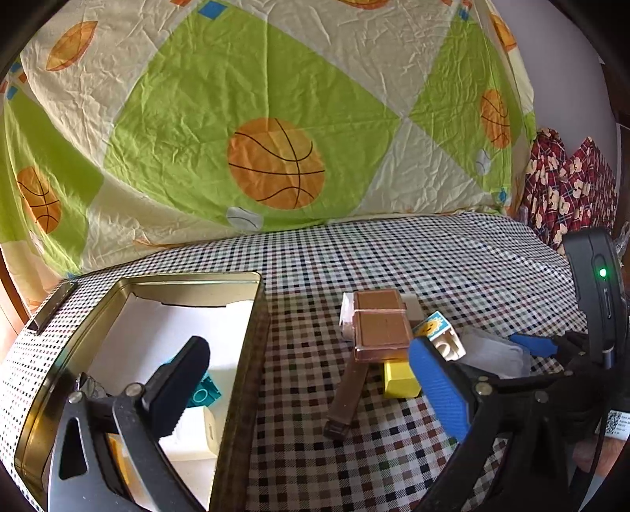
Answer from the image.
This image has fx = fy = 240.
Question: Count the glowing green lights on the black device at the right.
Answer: One

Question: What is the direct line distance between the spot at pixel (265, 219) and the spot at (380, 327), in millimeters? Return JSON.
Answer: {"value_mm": 305}

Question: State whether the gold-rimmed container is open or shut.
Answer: Open

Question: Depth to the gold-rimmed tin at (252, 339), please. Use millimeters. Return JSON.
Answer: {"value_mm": 171}

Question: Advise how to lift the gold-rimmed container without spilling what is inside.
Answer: Keep it level and support it from both sides as you lift.

